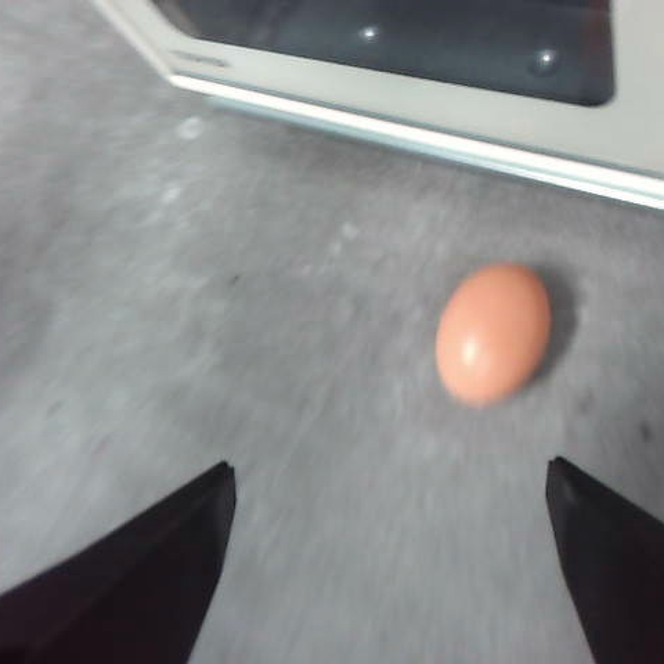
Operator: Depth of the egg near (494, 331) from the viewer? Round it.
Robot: Roughly 24 cm from the viewpoint.
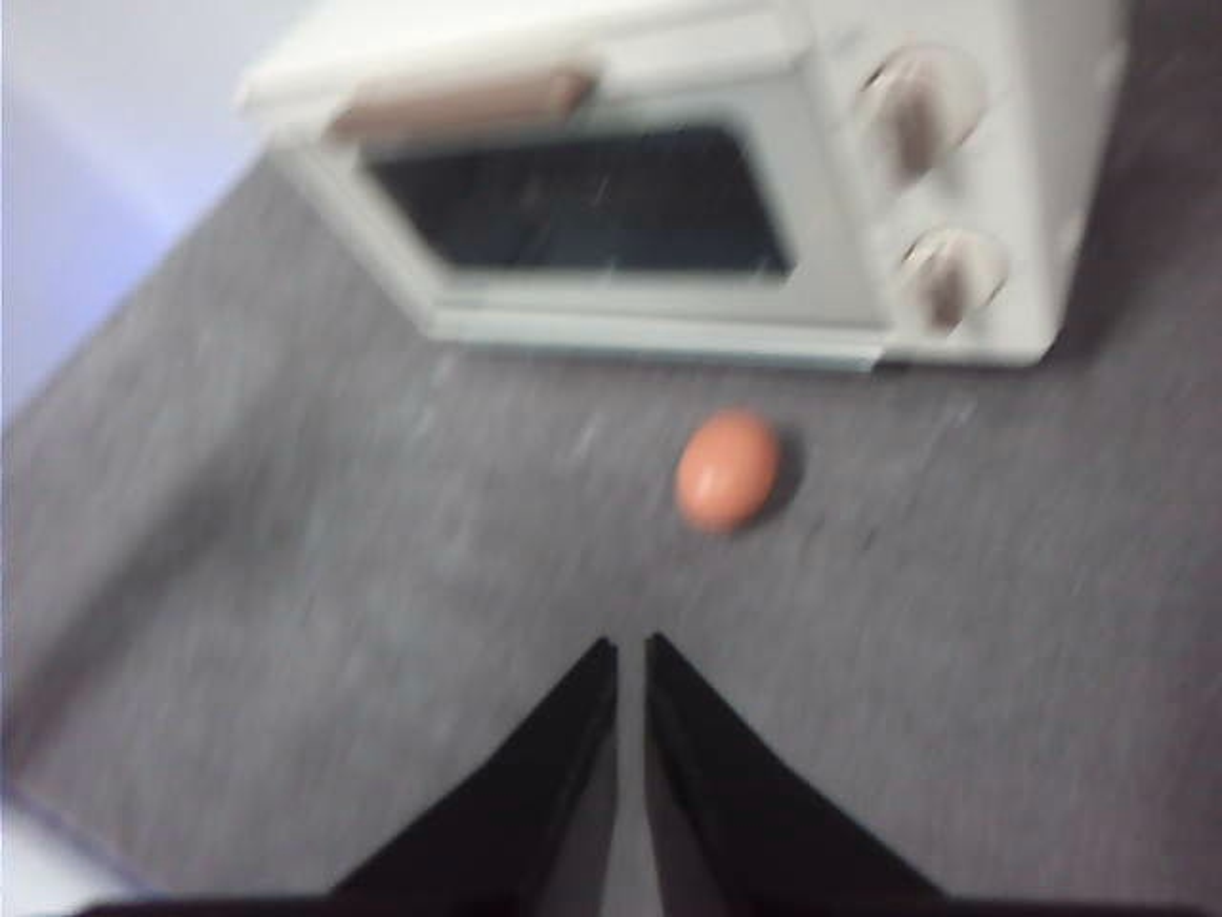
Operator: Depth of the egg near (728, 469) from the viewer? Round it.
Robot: Roughly 38 cm from the viewpoint.
